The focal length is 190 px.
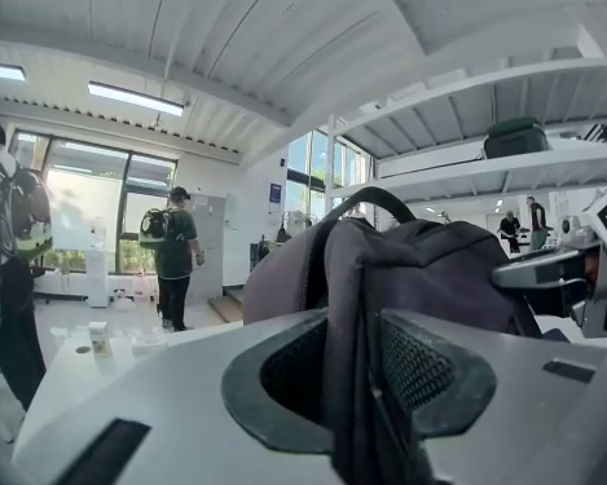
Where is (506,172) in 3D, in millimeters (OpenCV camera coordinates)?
(873, -288, 526)

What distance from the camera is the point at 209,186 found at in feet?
12.230

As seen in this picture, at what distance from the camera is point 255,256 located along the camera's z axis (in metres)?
3.992

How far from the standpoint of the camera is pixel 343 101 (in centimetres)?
177.5

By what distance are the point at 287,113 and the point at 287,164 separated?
2.456 m

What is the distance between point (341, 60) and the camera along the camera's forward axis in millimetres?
1418

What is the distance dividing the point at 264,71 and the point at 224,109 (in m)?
1.023

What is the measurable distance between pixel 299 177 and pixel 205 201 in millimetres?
2748

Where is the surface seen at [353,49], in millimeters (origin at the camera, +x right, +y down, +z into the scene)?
(368, -1784, 1261)

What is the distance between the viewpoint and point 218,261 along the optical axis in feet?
11.723

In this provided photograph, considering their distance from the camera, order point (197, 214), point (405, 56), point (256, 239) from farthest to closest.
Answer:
point (256, 239)
point (197, 214)
point (405, 56)

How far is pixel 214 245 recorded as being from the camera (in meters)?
3.523

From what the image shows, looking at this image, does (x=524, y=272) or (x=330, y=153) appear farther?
(x=330, y=153)

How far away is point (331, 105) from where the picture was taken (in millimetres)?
1894

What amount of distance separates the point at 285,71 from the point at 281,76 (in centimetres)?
9.8

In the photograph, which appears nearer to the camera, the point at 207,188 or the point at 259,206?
the point at 207,188

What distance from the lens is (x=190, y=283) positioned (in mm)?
3296

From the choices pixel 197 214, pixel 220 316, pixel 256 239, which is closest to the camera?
pixel 220 316

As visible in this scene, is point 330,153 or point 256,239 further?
point 256,239

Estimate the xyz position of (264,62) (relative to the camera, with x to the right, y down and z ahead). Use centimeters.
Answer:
(-50.9, -181.4, 156.5)

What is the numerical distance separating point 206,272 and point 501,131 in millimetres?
4054

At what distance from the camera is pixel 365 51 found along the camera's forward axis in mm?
1249

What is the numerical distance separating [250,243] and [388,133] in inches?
135.40
